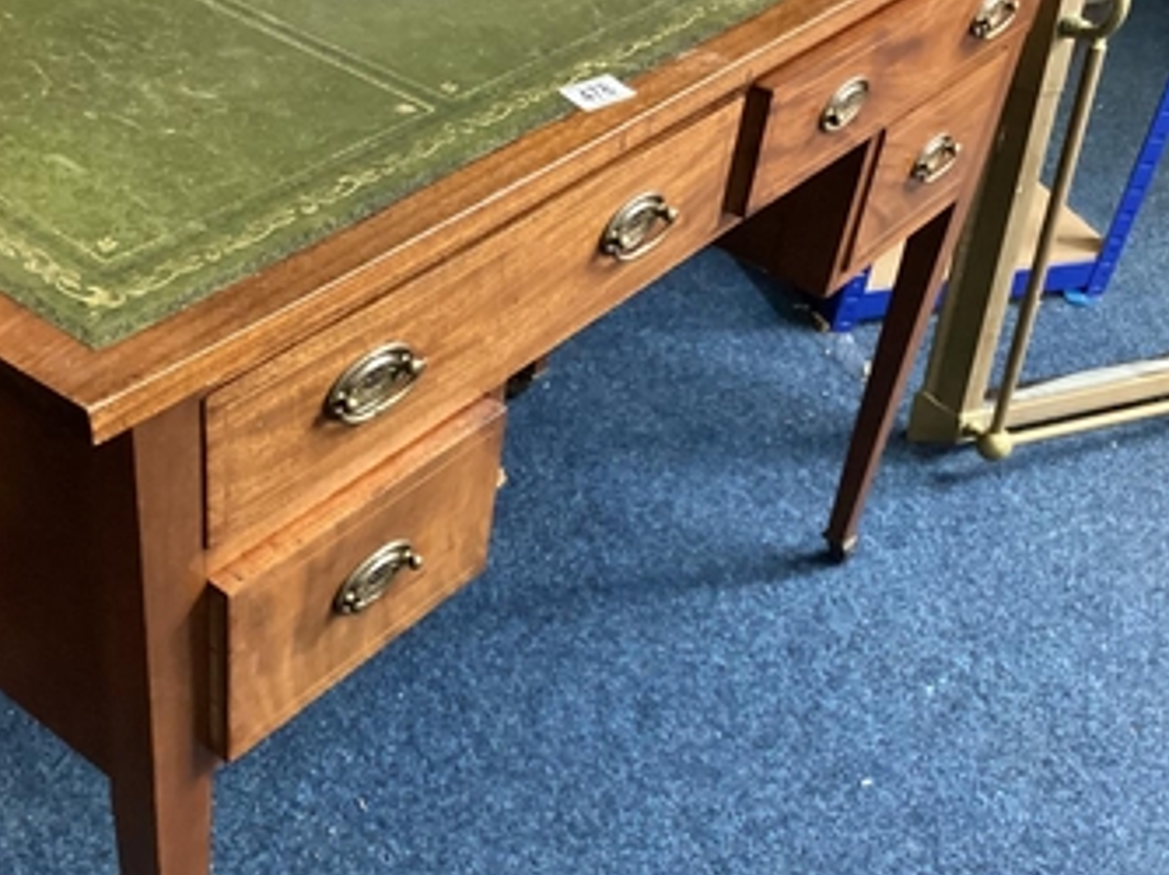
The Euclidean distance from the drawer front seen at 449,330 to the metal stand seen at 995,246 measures 1.21 metres.
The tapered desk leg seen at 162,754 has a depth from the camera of 1.82 metres.
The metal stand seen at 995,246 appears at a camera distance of 2.89 metres.
